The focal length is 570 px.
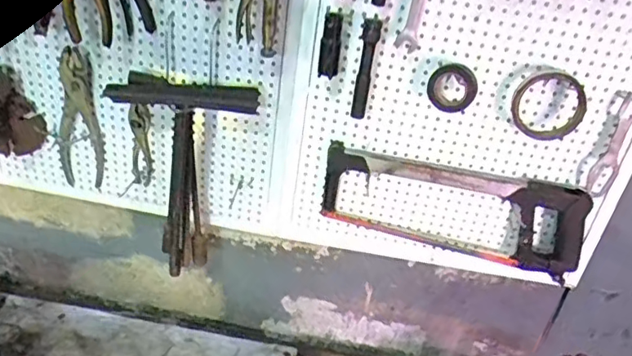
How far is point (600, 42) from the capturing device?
727mm

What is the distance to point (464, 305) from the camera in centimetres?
105.0

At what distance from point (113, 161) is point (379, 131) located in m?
0.436

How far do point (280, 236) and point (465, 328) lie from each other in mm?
407

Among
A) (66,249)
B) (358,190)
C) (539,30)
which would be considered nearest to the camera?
(539,30)

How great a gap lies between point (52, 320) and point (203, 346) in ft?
0.952

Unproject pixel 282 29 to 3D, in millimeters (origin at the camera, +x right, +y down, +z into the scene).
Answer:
(-46, -199, 761)

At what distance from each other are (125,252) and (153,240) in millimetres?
90

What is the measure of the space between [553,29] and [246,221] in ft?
1.804

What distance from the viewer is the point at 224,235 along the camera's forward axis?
3.398 feet

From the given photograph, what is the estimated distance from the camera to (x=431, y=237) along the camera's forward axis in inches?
36.43

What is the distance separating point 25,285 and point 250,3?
80.6 cm

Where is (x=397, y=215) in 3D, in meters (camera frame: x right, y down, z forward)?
(0.131, 0.060, 0.914)

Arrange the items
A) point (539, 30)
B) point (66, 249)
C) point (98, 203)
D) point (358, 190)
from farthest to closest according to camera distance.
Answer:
point (66, 249) > point (98, 203) > point (358, 190) > point (539, 30)

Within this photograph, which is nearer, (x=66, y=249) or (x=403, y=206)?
(x=403, y=206)

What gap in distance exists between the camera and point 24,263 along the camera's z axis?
1149 mm

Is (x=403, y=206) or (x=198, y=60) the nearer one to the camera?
(x=198, y=60)

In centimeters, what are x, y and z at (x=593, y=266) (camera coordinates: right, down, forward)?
(47.5, 15.2, 96.9)

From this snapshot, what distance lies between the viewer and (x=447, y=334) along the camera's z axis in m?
1.091

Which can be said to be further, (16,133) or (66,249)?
(66,249)

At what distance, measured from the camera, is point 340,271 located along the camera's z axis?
105.3 cm

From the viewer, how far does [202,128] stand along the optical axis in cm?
86.6

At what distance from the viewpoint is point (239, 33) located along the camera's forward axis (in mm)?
767
